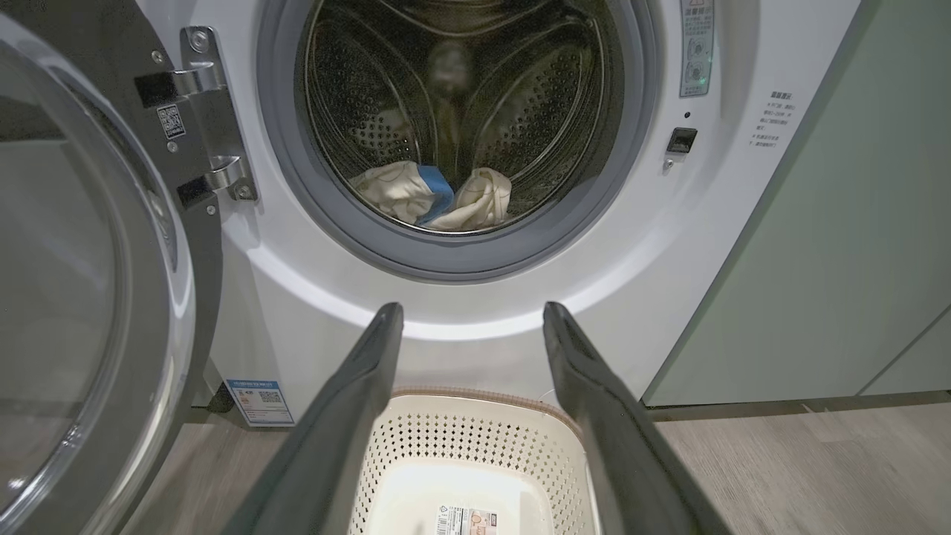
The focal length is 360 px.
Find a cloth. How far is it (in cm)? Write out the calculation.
Position in the image: (404, 188)
Edge pixels: (378, 208), (437, 168)
Size in the image = √((437 − 378)² + (208 − 168)²) = 71 px
Real size ≈ 8.3 cm
Depth = focal length × real size / size in the image = 360 × 8.3 / 71 = 42.1 cm
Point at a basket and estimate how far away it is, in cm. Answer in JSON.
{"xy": [473, 470], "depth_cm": 51.9}
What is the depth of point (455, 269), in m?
0.397
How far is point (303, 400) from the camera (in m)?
0.499
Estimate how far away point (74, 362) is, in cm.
21.6
